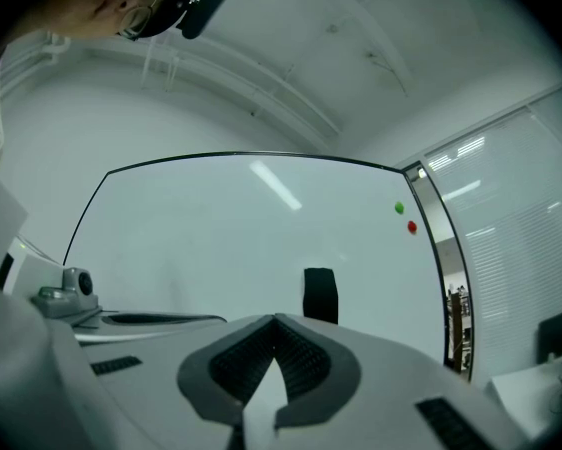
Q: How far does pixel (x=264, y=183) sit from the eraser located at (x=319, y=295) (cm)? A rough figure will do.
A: 28 centimeters
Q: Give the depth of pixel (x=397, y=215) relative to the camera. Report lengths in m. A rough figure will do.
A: 0.34 meters
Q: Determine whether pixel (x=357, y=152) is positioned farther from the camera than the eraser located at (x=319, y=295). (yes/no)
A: Yes
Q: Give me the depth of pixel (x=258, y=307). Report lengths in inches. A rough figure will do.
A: 9 inches
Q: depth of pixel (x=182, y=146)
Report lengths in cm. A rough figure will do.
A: 103 centimeters
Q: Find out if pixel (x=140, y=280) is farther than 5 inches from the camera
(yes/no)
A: Yes
